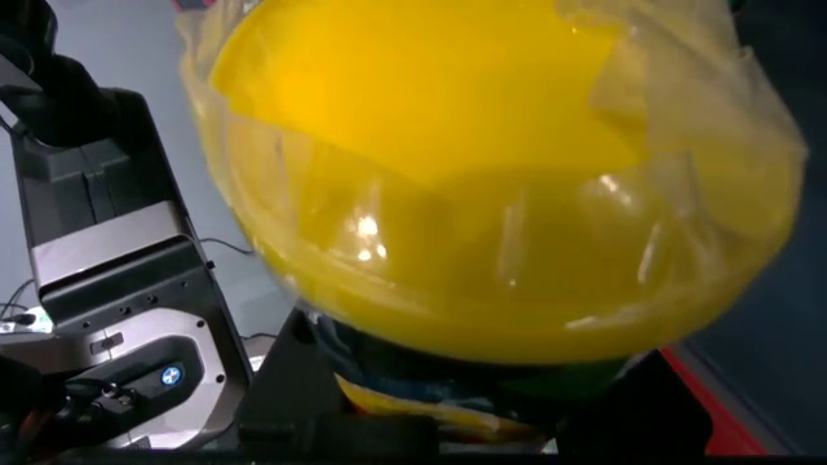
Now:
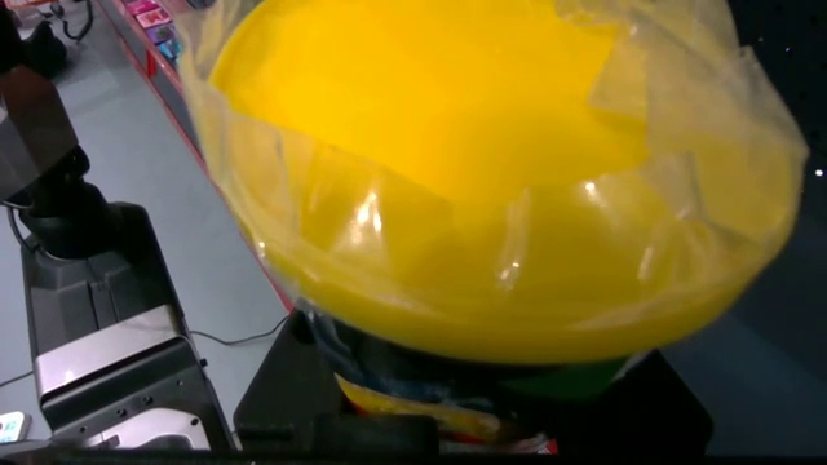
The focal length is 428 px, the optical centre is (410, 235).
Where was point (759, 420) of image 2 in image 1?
out of view
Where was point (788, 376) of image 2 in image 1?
out of view
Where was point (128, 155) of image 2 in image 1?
[133, 55]
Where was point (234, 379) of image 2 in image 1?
[250, 288]
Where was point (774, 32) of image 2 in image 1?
out of view
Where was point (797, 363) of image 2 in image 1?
out of view
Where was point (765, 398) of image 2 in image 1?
out of view
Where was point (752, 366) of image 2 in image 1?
out of view
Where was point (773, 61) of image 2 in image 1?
out of view
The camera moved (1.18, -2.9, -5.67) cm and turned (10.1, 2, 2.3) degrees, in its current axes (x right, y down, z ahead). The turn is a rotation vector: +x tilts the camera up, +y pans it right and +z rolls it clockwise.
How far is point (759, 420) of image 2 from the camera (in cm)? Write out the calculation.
Match in image 1: out of view, so can't triangulate
Depth ≈ 26.3 cm
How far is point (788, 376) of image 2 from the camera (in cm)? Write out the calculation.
Match in image 1: out of view, so can't triangulate
Depth ≈ 27.9 cm
